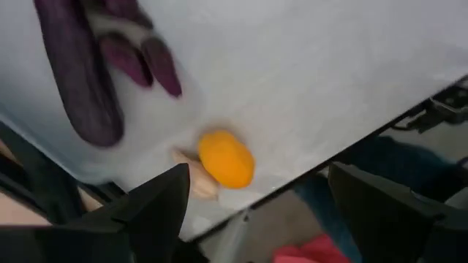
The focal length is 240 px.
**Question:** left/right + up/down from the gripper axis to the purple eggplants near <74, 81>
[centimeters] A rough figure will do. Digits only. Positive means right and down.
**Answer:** (-14, -3)

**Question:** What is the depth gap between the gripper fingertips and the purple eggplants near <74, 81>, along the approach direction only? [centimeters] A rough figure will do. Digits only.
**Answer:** 10

